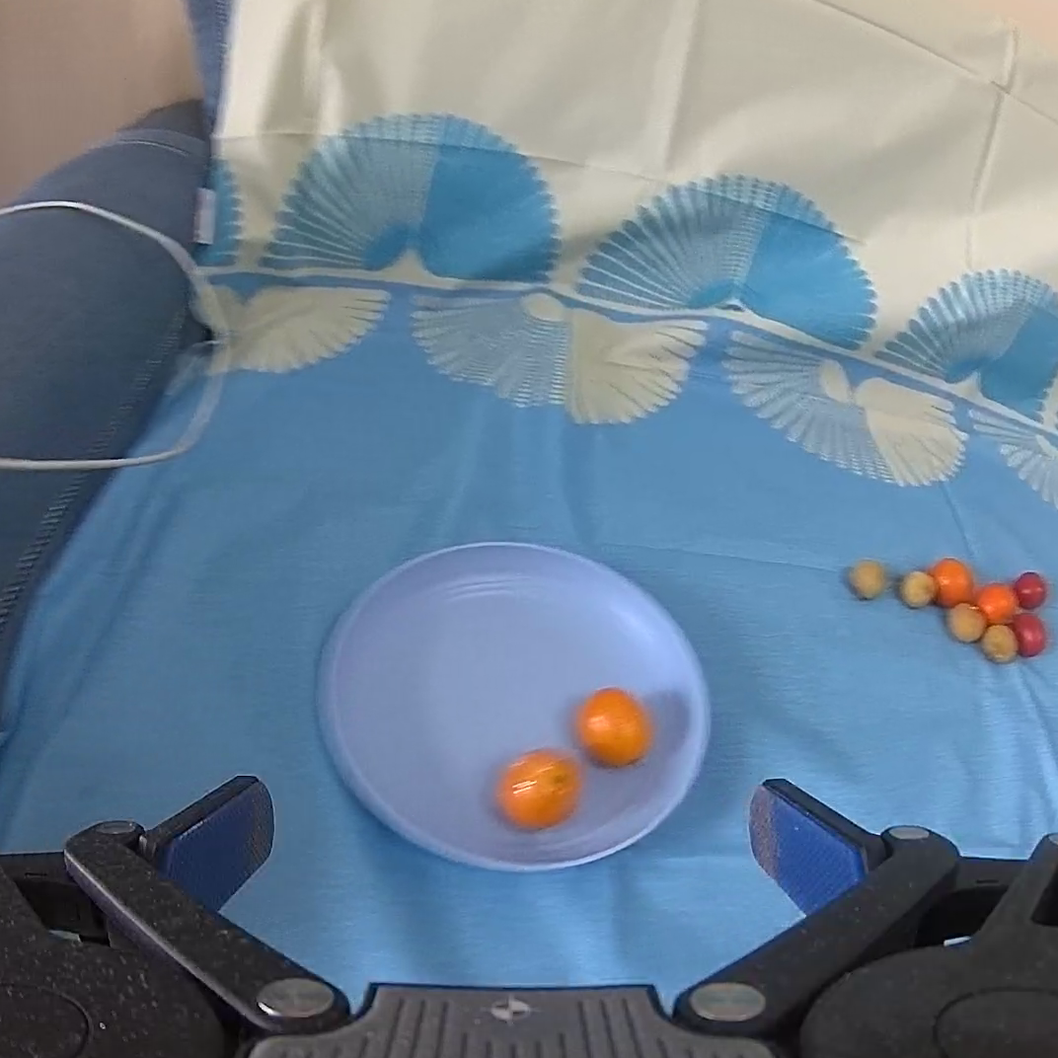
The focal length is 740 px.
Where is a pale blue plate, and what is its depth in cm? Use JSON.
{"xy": [468, 657], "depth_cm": 39.3}
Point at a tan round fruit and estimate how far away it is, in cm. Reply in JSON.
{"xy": [967, 622], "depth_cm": 44.6}
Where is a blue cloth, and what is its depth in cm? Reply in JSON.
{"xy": [40, 333], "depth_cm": 34.9}
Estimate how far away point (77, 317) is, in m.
0.377
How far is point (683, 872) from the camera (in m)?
0.332
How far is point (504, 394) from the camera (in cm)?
53.3
